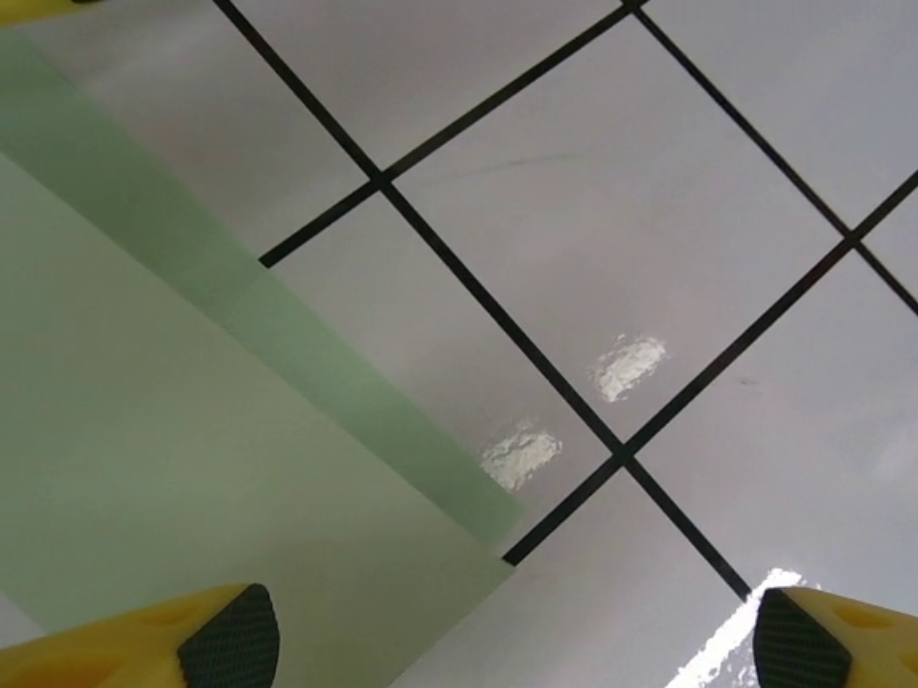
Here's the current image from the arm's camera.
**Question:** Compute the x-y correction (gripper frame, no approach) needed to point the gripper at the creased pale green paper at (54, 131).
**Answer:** left by 12.2 cm; up by 5.9 cm

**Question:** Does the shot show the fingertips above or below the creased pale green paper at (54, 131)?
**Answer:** below

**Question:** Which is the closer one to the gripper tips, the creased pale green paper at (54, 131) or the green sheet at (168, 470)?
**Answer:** the green sheet

